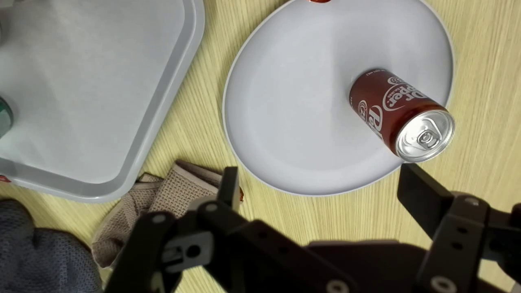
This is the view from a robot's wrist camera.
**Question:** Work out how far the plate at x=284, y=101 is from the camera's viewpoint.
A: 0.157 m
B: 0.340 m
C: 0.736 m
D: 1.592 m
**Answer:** B: 0.340 m

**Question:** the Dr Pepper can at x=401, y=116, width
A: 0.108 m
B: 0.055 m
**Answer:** B: 0.055 m

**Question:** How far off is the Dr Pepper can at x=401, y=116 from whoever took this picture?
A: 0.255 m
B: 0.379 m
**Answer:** A: 0.255 m

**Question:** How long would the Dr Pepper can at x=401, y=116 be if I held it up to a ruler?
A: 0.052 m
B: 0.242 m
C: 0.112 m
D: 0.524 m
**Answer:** C: 0.112 m

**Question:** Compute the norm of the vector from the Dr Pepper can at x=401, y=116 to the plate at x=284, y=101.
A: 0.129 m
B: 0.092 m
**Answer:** A: 0.129 m

